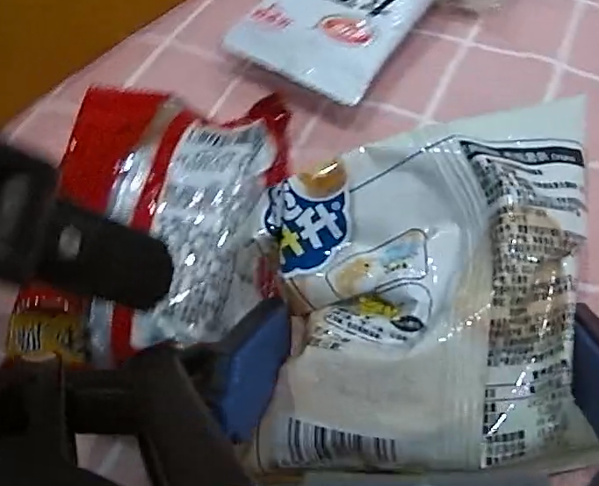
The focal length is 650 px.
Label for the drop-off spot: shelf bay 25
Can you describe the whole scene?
Several shiny packets lie on a pink cloth with a pattern of white lines. Dark gripper parts with blue tips reach in from the edges around a pale packet, with a red and white one beside it. Another packet lies farther back on the cloth.
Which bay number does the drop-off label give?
Bay 25
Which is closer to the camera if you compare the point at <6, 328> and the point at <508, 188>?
the point at <508, 188>
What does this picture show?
It shows a gripper reaching around snack packets on a table covered with a checked cloth.
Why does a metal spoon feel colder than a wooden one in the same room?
Metal conducts heat away from your hand faster than wood does.
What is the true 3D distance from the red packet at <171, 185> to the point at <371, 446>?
10.0 centimetres
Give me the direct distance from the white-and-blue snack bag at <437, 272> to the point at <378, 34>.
12.3 centimetres
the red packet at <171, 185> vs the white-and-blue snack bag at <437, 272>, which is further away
the red packet
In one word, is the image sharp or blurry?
Blurry
